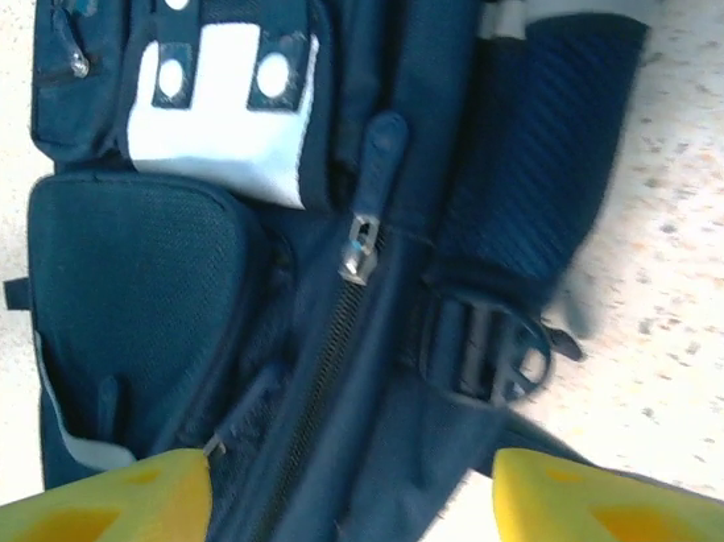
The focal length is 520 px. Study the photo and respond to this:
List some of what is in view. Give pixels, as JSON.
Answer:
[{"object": "black buckle", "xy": [492, 350]}, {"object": "backpack", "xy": [129, 264]}, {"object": "pencil case", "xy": [143, 303]}]

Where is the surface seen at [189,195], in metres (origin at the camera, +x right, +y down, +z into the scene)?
(-0.064, -0.028, 0.188)

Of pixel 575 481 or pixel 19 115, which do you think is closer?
pixel 575 481

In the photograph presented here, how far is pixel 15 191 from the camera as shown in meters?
0.470

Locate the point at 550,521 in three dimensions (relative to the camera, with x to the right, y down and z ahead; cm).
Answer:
(2.4, 3.3, 6.7)

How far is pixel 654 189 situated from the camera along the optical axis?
0.622 feet

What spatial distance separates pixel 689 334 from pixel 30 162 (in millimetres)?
506

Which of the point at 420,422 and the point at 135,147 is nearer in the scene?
the point at 420,422

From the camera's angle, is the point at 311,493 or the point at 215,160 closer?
the point at 311,493

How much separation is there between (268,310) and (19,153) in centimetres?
42.4

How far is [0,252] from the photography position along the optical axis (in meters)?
0.493

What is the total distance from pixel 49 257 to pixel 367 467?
199 millimetres

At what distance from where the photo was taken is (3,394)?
502 millimetres

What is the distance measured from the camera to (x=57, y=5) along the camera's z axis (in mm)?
286

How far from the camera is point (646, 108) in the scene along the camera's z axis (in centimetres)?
19.0

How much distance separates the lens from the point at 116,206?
22.0 centimetres

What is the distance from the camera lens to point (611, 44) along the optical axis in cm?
12.9

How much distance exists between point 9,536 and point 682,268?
0.203 metres
